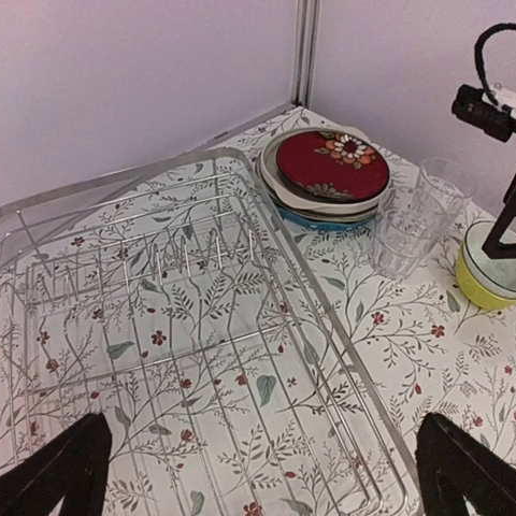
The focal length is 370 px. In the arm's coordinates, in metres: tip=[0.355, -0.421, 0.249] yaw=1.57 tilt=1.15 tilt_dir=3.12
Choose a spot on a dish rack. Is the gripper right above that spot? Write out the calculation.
Dish rack: at (161, 306)
Where the gripper would land: (251, 489)
Gap right in the image ≈ -0.103 m
Gap up in the image ≈ 0.191 m
Image right, in the arm's axes = (cos(yaw), sin(yaw)) = (cos(1.57), sin(1.57)) = (0.001, 1.000)
Image up, in the arm's axes = (-sin(yaw), cos(yaw)) = (-1.000, 0.001)
Move = gap right · image right + gap up · image up = -0.103 · (0.001, 1.000) + 0.191 · (-1.000, 0.001) = (-0.191, -0.103) m
Goal = tip + move = (0.355, -0.421) + (-0.191, -0.103) = (0.164, -0.524) m
Length of the move = √((-0.191)² + (-0.103)²) = 0.217 m
Lined up (within 0.02 m)? 0.217 ≥ 0.02, so no
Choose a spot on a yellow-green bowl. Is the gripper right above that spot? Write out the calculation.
Yellow-green bowl: at (474, 290)
Where the gripper would land: (251, 489)
Gap right in the image ≈ 0.257 m
Gap up in the image ≈ 0.189 m
Image right, in the arm's axes = (cos(yaw), sin(yaw)) = (cos(1.57), sin(1.57)) = (0.001, 1.000)
Image up, in the arm's axes = (-sin(yaw), cos(yaw)) = (-1.000, 0.001)
Move = gap right · image right + gap up · image up = 0.257 · (0.001, 1.000) + 0.189 · (-1.000, 0.001) = (-0.189, 0.257) m
Goal = tip + move = (0.355, -0.421) + (-0.189, 0.257) = (0.166, -0.164) m
Length of the move = √((-0.189)² + 0.257²) = 0.319 m
Lined up (within 0.02 m)? 0.319 ≥ 0.02, so no
